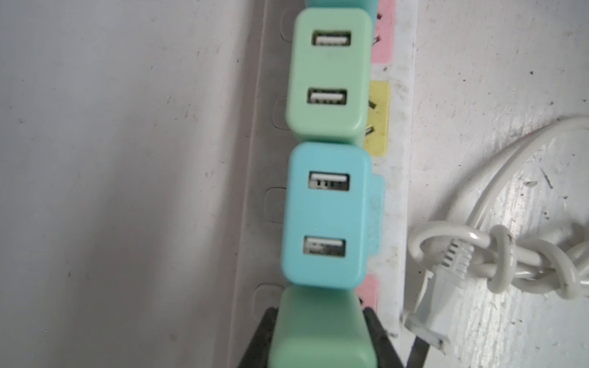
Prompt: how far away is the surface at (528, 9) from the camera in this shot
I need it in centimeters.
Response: Depth: 14 cm.

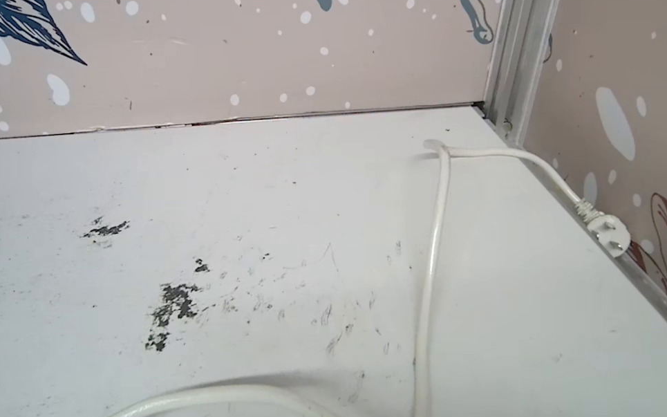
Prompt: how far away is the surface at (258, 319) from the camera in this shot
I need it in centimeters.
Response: Depth: 27 cm.

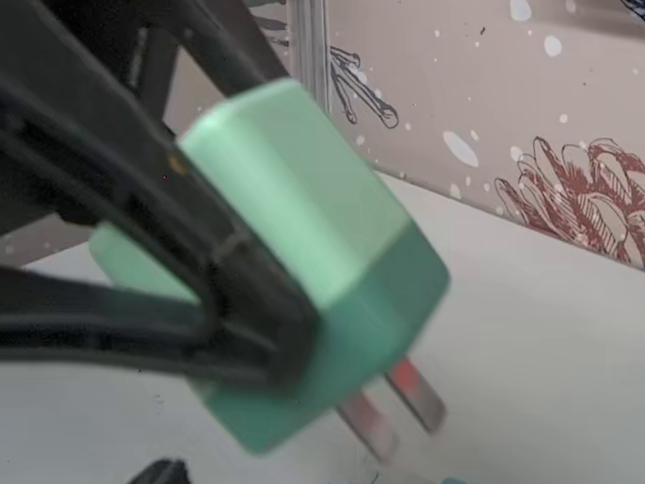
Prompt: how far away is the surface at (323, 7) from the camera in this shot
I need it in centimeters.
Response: Depth: 94 cm.

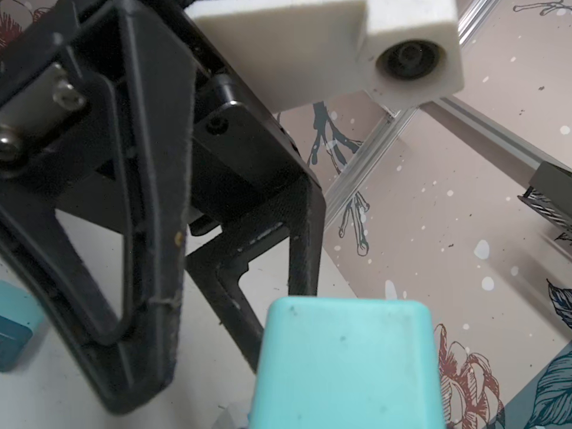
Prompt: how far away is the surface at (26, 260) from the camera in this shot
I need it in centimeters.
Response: Depth: 10 cm.

